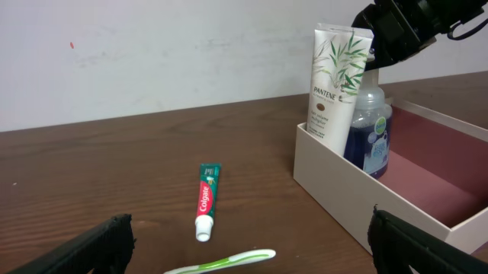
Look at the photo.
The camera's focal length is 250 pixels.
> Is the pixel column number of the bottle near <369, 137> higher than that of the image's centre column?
yes
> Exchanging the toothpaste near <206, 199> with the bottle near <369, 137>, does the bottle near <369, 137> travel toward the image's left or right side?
left
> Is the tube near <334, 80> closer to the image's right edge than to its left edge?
yes
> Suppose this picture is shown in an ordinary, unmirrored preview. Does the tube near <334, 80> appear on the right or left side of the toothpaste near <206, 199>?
right
